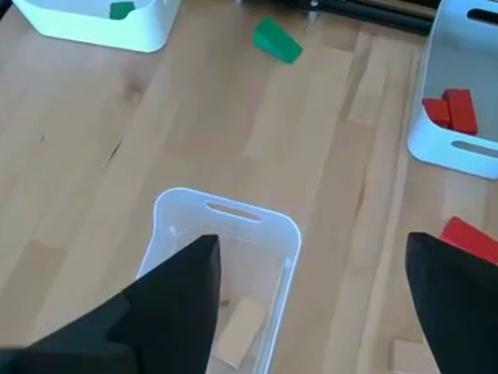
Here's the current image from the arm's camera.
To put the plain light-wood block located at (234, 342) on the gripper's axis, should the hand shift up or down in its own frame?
down
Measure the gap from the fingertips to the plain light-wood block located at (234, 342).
about 13.1 inches
